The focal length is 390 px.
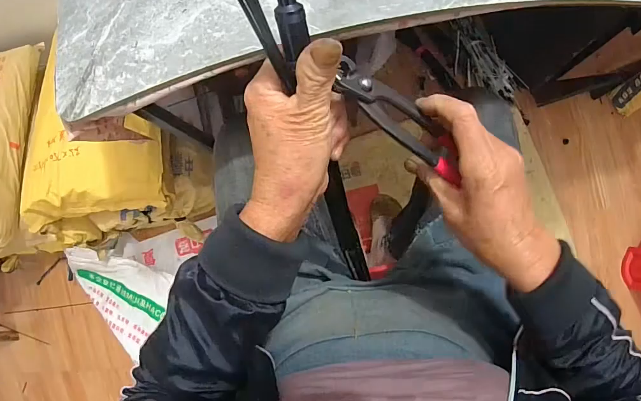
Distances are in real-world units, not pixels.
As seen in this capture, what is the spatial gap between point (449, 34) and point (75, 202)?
1167mm

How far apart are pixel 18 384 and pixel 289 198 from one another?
1816 millimetres

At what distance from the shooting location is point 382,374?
10.40 inches

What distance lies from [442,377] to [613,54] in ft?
4.315

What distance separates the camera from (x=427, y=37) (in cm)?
111.1

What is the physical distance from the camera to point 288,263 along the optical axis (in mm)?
272

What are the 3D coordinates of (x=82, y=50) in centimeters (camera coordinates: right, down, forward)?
(-26.1, -17.6, 36.0)

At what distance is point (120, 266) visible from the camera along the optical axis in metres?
1.085

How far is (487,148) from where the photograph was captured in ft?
0.805

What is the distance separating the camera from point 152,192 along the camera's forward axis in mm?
806

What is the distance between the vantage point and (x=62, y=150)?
804 millimetres

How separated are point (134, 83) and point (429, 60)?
97.4 centimetres

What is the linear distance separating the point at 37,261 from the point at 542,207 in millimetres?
1794

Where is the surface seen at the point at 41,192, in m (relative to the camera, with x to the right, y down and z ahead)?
(-0.701, -0.033, 0.810)

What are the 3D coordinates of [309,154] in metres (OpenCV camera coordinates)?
(-0.007, -0.029, 0.245)

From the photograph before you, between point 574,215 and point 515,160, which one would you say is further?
point 574,215

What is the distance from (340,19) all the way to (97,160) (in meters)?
0.710

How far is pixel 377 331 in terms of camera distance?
342mm

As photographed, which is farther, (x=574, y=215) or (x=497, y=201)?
(x=574, y=215)

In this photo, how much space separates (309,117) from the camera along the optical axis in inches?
9.35
